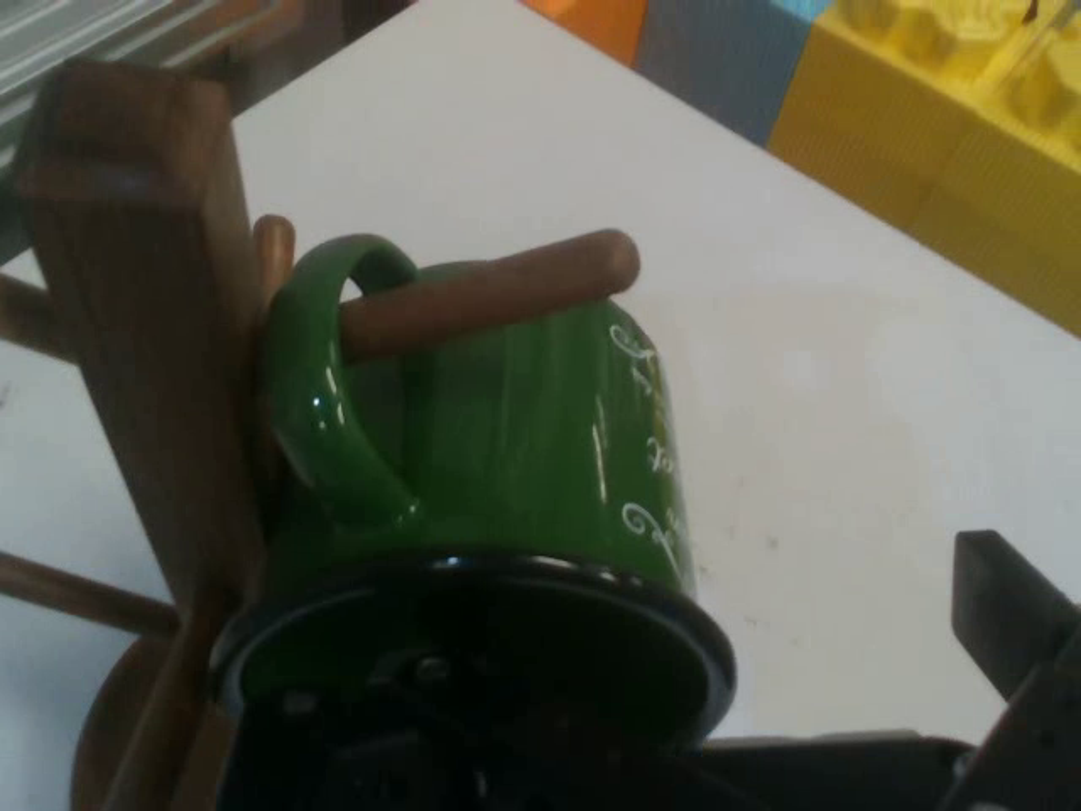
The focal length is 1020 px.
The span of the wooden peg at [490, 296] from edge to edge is 1 cm.
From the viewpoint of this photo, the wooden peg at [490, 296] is 15 cm away.
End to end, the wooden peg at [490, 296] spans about 4 cm.
